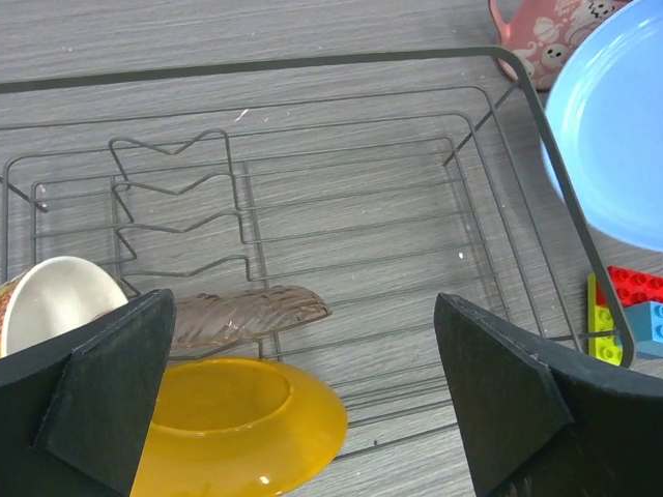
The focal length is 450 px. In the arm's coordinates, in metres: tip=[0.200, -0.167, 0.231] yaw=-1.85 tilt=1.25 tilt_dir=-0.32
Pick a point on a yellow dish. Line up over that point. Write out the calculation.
Yellow dish: pixel (248, 429)
Going straight down, the gripper lands at: (271, 363)
Gap right in the image ≈ -0.015 m
Gap up in the image ≈ -0.040 m
Image right, in the arm's axes = (cos(yaw), sin(yaw)) = (cos(-1.85), sin(-1.85)) = (-0.276, -0.961)
Image up, in the arm's axes = (-sin(yaw), cos(yaw)) = (0.961, -0.276)
Move = gap right * image right + gap up * image up = -0.015 * (-0.276, -0.961) + (-0.040) * (0.961, -0.276) = (-0.034, 0.025) m
Target = tip + move = (0.200, -0.167) + (-0.034, 0.025) = (0.166, -0.142) m
Distance to move = sqrt((-0.034)^2 + 0.025^2) = 0.042 m
Lined up before the move (within 0.02 m)? 0.042 >= 0.02, so no
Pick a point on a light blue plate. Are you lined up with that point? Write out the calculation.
Light blue plate: pixel (647, 108)
Going straight down, the gripper lands at: (271, 363)
Gap right in the image ≈ 0.280 m
Gap up in the image ≈ 0.189 m
Image right, in the arm's axes = (cos(yaw), sin(yaw)) = (cos(-1.85), sin(-1.85)) = (-0.276, -0.961)
Image up, in the arm's axes = (-sin(yaw), cos(yaw)) = (0.961, -0.276)
Move = gap right * image right + gap up * image up = 0.280 * (-0.276, -0.961) + 0.189 * (0.961, -0.276) = (0.104, -0.321) m
Target = tip + move = (0.200, -0.167) + (0.104, -0.321) = (0.304, -0.488) m
Distance to move = sqrt(0.104^2 + (-0.321)^2) = 0.337 m
Lined up (within 0.02 m)? 0.337 >= 0.02, so no
